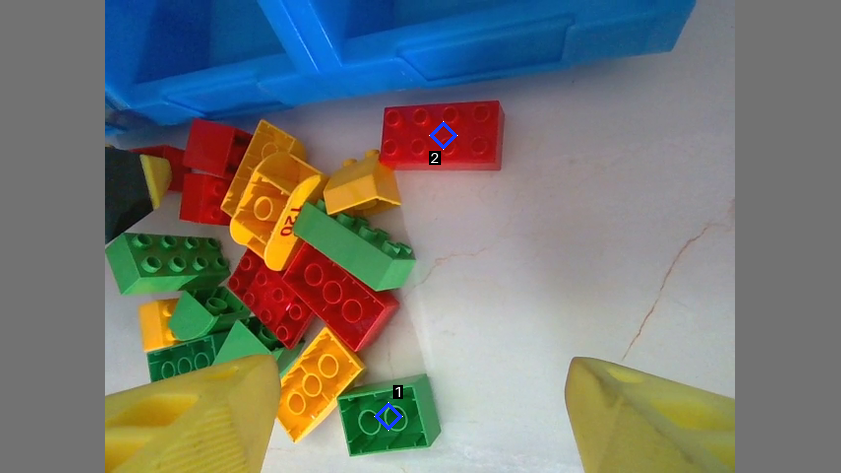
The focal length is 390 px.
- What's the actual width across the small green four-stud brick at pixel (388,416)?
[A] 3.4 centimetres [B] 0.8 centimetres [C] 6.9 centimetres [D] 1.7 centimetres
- A
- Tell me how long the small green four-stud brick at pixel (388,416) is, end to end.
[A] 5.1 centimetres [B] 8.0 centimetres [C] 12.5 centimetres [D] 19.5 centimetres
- A
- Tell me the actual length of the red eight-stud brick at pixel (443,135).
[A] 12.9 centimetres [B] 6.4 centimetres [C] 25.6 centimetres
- B
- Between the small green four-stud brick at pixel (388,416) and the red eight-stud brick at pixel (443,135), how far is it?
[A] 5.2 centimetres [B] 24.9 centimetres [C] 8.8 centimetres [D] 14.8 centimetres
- D
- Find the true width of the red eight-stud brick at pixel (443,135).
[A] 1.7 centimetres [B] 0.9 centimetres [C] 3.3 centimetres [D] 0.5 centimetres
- C
